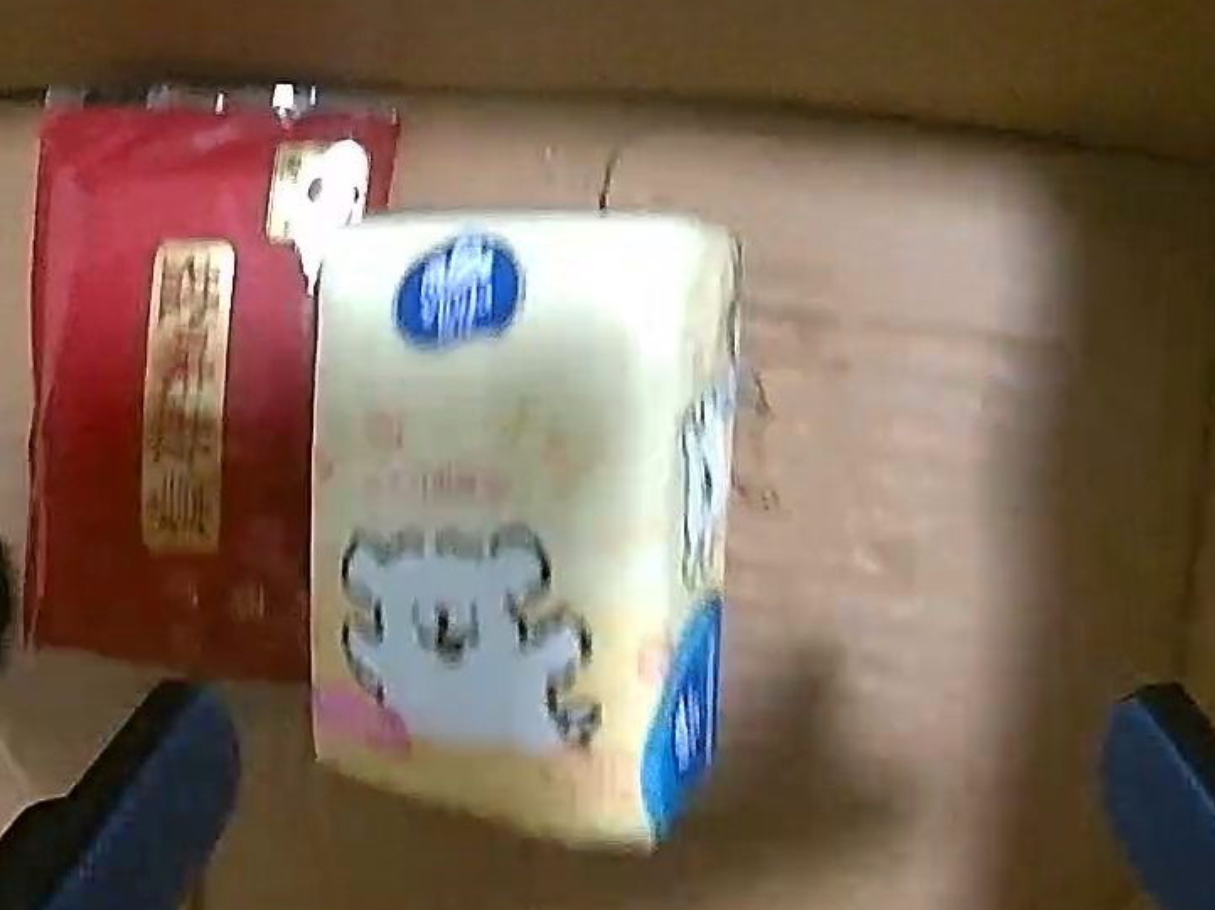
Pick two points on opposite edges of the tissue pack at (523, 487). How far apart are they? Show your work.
Real size ≈ 10.2 cm
Opposite edges: (519, 832), (527, 210)
Size in pixels = √((527 - 519)² + (832 - 210)²) = 622 px
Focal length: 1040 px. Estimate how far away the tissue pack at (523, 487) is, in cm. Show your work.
Depth = focal length · real size / size in pixels = 1040 · 10.2 / 622 = 17.1 cm
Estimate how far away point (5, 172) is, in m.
0.219
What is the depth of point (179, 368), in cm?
19.6
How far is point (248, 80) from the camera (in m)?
0.207
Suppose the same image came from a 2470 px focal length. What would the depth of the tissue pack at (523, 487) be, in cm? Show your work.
Depth = focal length · real size / size in pixels = 2470 · 10.2 / 622 = 40.5 cm
